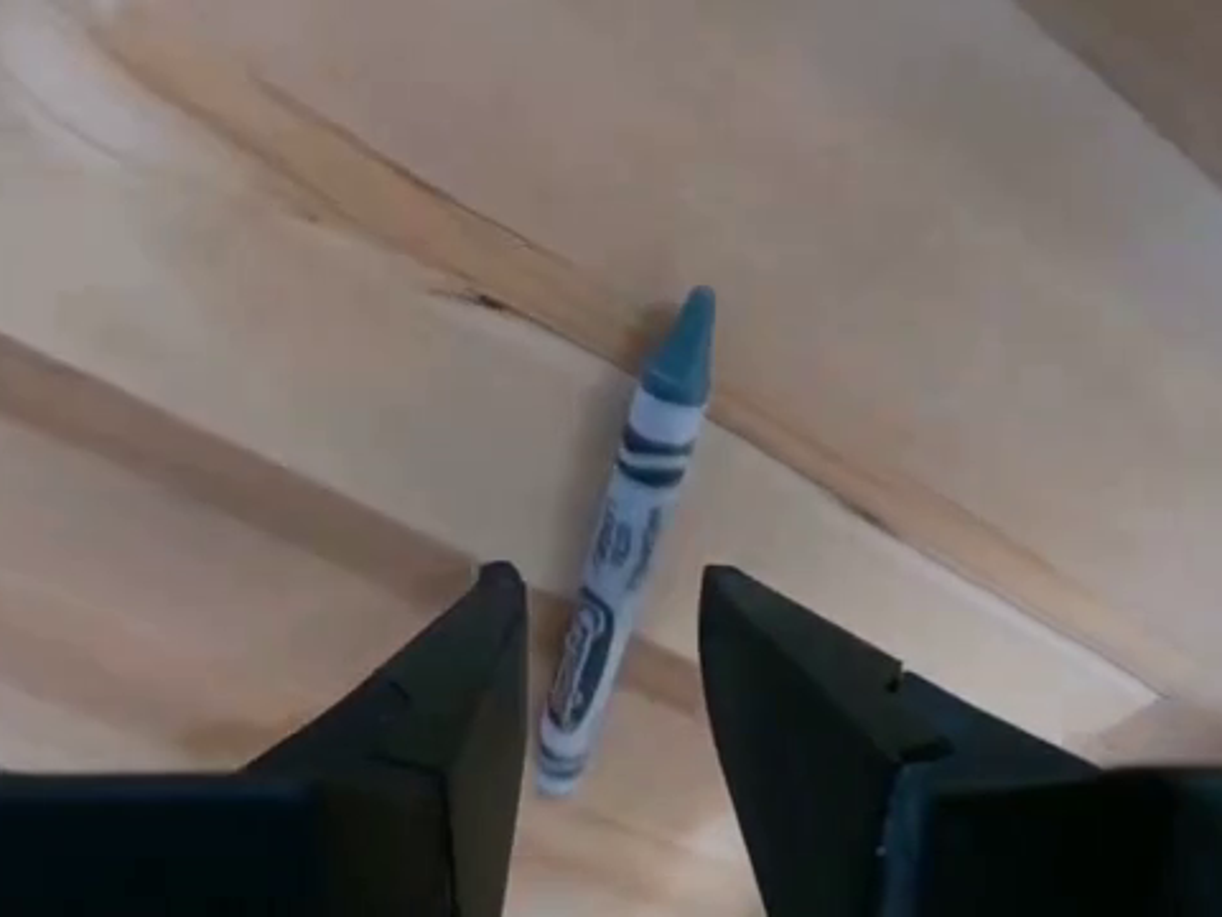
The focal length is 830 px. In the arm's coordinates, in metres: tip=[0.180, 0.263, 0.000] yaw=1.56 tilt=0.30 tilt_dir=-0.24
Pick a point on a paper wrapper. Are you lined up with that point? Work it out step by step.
Paper wrapper: at (627, 531)
Going straight down, the gripper lands at: (628, 573)
Error right in the picture ~ -0.001 m
Error up in the picture ~ 0.008 m
Picture right, in the arm's axes = (cos(yaw), sin(yaw)) = (cos(1.56), sin(1.56)) = (0.011, 1.000)
Picture up, in the arm's axes = (-sin(yaw), cos(yaw)) = (-1.000, 0.011)
Move = error right * picture right + error up * picture up = -0.001 * (0.011, 1.000) + 0.008 * (-1.000, 0.011) = (-0.008, -0.001) m
Goal = tip + move = (0.180, 0.263) + (-0.008, -0.001) = (0.172, 0.262) m
Distance to move = sqrt((-0.008)**2 + (-0.001)**2) = 0.008 m
Lined up (within 0.02 m)? 0.008 < 0.02, so yes
